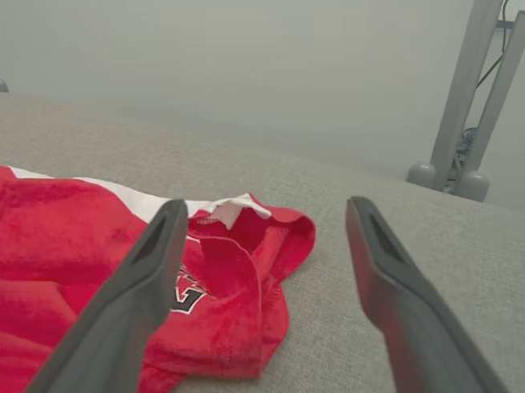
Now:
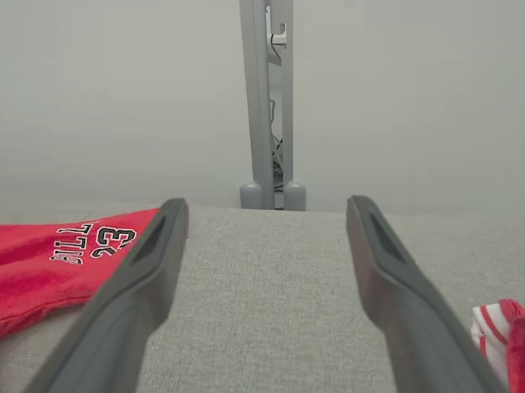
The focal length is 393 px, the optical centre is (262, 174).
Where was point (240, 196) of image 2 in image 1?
[409, 176]
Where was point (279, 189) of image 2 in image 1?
[453, 178]
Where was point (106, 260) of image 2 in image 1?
hidden
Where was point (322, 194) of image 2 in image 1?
[508, 193]
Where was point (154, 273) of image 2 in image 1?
on the gripper
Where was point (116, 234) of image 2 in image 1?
hidden
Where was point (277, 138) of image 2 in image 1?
[472, 123]
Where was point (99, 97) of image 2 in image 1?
[286, 41]
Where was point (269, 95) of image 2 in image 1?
[482, 68]
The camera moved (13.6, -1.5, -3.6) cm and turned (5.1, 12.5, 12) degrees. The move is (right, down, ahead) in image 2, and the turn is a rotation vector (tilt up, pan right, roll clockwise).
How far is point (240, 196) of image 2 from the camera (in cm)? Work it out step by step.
Match in image 1: (409, 176)
Lens distortion: small
Without the rotation = (409, 176) rotated by (-5.1, -12.5, -12) degrees = (319, 190)
Disparity in x = 319 − 240 = 79 px
Pixels from centre = 319 − 262 = 57 px
Depth = (focal length × move right − pixels from centre × move ahead) ÷ disparity = (393 × 13.6 − 57 × (-3.6)) ÷ 79 = (5344.8 − (-205.2)) ÷ 79 = 5550 ÷ 79 = 70.3 cm
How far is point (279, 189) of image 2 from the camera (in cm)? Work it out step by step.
Match in image 1: (453, 178)
Lens distortion: small
Without the rotation = (453, 178) rotated by (-5.1, -12.5, -12) degrees = (357, 183)
Disparity in x = 357 − 279 = 78 px
Pixels from centre = 357 − 262 = 95 px
Depth = (focal length × move right − pixels from centre × move ahead) ÷ disparity = (393 × 13.6 − 95 × (-3.6)) ÷ 78 = (5344.8 − (-342)) ÷ 78 = 5686.8 ÷ 78 = 72.9 cm
